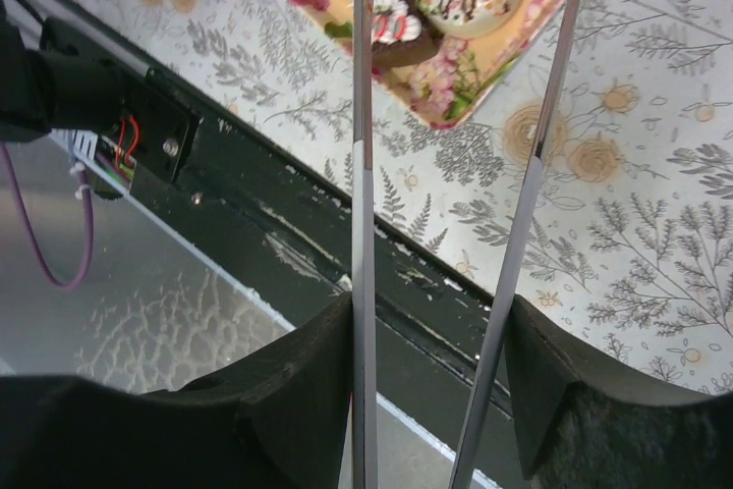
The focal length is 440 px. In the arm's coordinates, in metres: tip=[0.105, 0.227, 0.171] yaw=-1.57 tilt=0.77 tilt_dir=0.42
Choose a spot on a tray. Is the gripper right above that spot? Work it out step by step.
Tray: pixel (440, 87)
Spot straight below the gripper: (523, 234)
Gap right in the picture ~ -0.058 m
Gap up in the picture ~ 0.099 m
Picture right, in the arm's axes = (cos(yaw), sin(yaw)) = (cos(-1.57), sin(-1.57)) = (0.001, -1.000)
Picture up, in the arm's axes = (-sin(yaw), cos(yaw)) = (1.000, 0.001)
Move = gap right * picture right + gap up * picture up = -0.058 * (0.001, -1.000) + 0.099 * (1.000, 0.001) = (0.099, 0.058) m
Goal = tip + move = (0.105, 0.227) + (0.099, 0.058) = (0.204, 0.285) m
Distance to move = sqrt(0.099**2 + 0.058**2) = 0.115 m
Lined up (within 0.02 m)? 0.115 >= 0.02, so no
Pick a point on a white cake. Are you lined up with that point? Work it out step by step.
White cake: pixel (466, 19)
Spot straight below the gripper: (523, 234)
Gap right in the picture ~ -0.030 m
Gap up in the picture ~ 0.130 m
Picture right, in the arm's axes = (cos(yaw), sin(yaw)) = (cos(-1.57), sin(-1.57)) = (0.001, -1.000)
Picture up, in the arm's axes = (-sin(yaw), cos(yaw)) = (1.000, 0.001)
Move = gap right * picture right + gap up * picture up = -0.030 * (0.001, -1.000) + 0.130 * (1.000, 0.001) = (0.130, 0.030) m
Goal = tip + move = (0.105, 0.227) + (0.130, 0.030) = (0.235, 0.257) m
Distance to move = sqrt(0.130**2 + 0.030**2) = 0.133 m
Lined up (within 0.02 m)? 0.133 >= 0.02, so no
